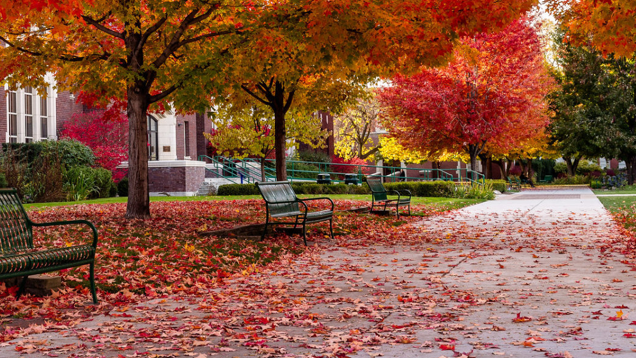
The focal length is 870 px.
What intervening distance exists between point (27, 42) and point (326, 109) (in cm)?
1063

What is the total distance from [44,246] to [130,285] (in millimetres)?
2316

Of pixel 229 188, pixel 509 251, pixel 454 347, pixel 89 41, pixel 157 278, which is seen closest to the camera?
pixel 454 347

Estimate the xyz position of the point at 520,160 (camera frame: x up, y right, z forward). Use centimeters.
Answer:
(127, 1287, 5772)

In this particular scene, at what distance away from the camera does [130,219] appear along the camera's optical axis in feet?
50.5

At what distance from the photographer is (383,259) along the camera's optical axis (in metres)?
12.0

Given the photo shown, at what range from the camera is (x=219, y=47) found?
14.9m

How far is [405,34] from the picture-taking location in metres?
13.0

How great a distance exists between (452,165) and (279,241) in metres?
54.6

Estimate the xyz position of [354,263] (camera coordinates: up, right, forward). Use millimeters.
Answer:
(-1088, 454, 11527)

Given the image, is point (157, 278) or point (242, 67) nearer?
point (157, 278)

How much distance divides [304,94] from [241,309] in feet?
49.5

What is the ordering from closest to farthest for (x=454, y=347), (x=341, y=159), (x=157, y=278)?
1. (x=454, y=347)
2. (x=157, y=278)
3. (x=341, y=159)

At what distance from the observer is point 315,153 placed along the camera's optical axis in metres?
49.2

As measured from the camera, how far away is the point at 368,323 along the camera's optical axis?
7186mm

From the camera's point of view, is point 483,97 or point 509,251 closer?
point 509,251

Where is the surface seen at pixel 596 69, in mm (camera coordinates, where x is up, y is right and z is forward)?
(5585, 13964, 45673)

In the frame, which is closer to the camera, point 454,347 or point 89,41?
point 454,347

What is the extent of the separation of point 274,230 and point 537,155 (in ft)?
146

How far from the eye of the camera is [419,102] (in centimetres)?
3223

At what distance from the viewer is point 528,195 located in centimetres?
3434

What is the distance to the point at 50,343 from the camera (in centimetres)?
629

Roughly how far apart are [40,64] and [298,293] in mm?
8479
